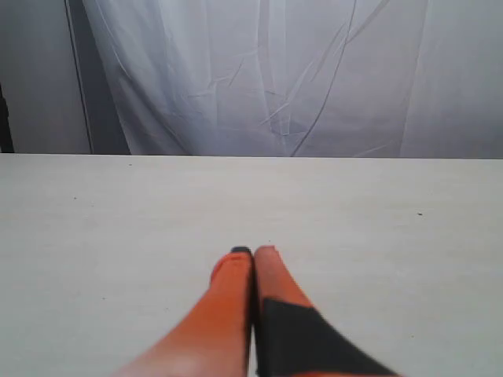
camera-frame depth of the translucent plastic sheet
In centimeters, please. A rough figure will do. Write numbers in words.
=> eighty centimetres
